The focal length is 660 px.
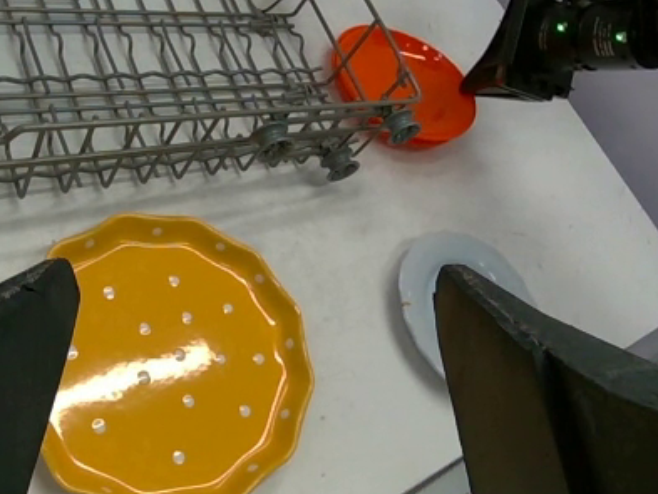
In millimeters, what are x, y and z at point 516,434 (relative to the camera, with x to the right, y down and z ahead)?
(28, 28, 103)

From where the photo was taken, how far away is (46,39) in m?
0.483

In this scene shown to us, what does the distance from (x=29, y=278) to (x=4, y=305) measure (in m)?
0.016

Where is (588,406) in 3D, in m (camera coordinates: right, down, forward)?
(0.030, 0.018, 0.079)

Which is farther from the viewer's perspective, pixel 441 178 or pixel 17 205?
pixel 441 178

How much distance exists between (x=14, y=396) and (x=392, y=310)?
1.456 ft

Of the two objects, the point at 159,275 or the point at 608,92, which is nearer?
the point at 159,275

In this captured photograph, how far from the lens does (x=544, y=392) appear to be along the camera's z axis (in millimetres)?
91

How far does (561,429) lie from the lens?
8.7 cm

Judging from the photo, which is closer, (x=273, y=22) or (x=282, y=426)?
(x=282, y=426)

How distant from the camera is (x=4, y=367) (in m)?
0.110

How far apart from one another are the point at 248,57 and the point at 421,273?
24.6 cm

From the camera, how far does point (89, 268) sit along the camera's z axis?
417mm

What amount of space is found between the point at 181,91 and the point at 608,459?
1.636ft

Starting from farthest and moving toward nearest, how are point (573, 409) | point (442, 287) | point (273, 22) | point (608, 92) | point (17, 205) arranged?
point (608, 92) > point (273, 22) > point (17, 205) > point (442, 287) > point (573, 409)

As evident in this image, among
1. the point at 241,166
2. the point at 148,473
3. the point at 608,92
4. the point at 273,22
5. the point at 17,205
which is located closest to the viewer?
the point at 148,473

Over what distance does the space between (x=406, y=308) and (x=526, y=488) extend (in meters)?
0.429

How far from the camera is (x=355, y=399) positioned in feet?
1.606

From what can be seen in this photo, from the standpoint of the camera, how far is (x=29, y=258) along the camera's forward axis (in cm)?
40.8

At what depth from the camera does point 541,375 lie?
92 millimetres

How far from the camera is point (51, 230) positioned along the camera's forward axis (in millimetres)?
423

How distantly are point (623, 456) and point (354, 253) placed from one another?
47.8 centimetres

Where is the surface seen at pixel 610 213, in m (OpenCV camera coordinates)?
(0.318, -0.039, 0.770)
